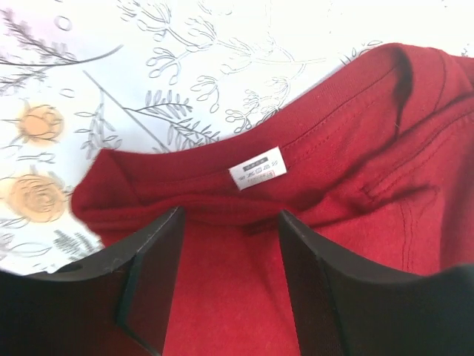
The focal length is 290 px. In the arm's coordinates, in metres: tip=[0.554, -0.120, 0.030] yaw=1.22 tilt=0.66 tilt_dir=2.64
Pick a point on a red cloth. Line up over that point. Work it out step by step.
Red cloth: pixel (375, 144)
Where the gripper would land: (227, 211)
Offset right in the image ≈ 0.082 m
Offset up in the image ≈ 0.035 m
Image right, in the arm's axes = (cos(yaw), sin(yaw)) = (cos(1.22), sin(1.22)) = (0.344, 0.939)
Image up, in the arm's axes = (-sin(yaw), cos(yaw)) = (-0.939, 0.344)
Move = offset right · image right + offset up · image up = 0.082 · (0.344, 0.939) + 0.035 · (-0.939, 0.344) = (-0.005, 0.089) m
Target = tip + move = (0.554, -0.120) + (-0.005, 0.089) = (0.549, -0.031) m
Length of the move = √((-0.005)² + 0.089²) = 0.089 m
Lined up before moving (within 0.02 m)? 0.089 ≥ 0.02, so no
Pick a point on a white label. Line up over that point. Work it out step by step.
White label: pixel (264, 167)
Where the gripper would land: (227, 211)
Offset right in the image ≈ 0.019 m
Offset up in the image ≈ 0.024 m
Image right, in the arm's axes = (cos(yaw), sin(yaw)) = (cos(1.22), sin(1.22)) = (0.344, 0.939)
Image up, in the arm's axes = (-sin(yaw), cos(yaw)) = (-0.939, 0.344)
Move = offset right · image right + offset up · image up = 0.019 · (0.344, 0.939) + 0.024 · (-0.939, 0.344) = (-0.016, 0.026) m
Target = tip + move = (0.554, -0.120) + (-0.016, 0.026) = (0.538, -0.094) m
Length of the move = √((-0.016)² + 0.026²) = 0.031 m
Lined up before moving (within 0.02 m)? 0.031 ≥ 0.02, so no
